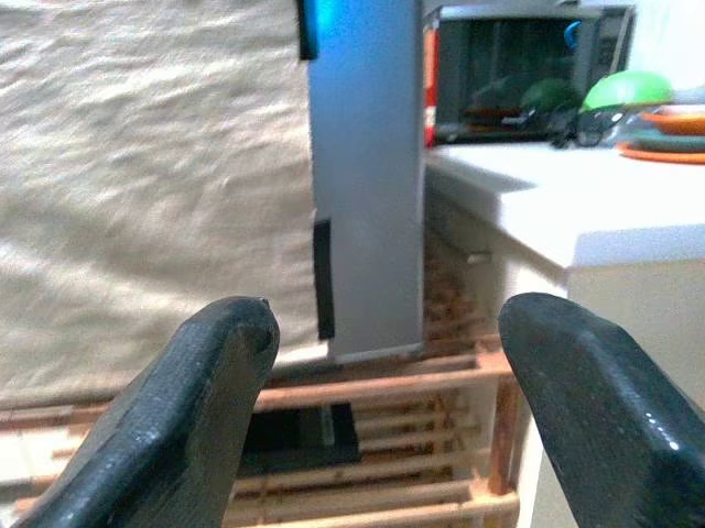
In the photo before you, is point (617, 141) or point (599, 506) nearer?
point (599, 506)

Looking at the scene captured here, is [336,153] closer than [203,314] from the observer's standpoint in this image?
No

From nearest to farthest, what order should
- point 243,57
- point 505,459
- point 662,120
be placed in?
point 243,57 < point 505,459 < point 662,120

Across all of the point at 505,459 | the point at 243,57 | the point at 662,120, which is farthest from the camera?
the point at 662,120

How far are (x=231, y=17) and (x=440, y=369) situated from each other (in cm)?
36.3

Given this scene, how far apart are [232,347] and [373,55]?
314 mm

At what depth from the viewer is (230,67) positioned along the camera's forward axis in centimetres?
30.3

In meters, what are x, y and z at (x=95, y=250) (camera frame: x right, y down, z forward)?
(-0.190, -0.009, 0.325)

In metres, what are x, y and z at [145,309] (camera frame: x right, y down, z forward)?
(-0.164, 0.036, 0.348)

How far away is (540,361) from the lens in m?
0.086

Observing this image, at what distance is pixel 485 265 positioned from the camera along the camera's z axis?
549mm

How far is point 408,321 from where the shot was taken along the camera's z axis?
1.375 ft

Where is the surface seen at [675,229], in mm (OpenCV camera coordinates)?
(278, -29, 388)

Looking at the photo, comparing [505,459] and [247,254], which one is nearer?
[247,254]

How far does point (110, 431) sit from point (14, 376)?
381mm

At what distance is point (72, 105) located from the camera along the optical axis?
296 millimetres

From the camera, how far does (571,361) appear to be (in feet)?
0.244

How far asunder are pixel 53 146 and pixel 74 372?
17.9cm

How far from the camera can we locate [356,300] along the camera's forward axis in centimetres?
40.2

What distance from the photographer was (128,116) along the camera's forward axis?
0.991 feet

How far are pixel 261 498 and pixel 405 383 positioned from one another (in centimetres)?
26.1

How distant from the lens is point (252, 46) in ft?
0.993

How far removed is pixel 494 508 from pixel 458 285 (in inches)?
11.27
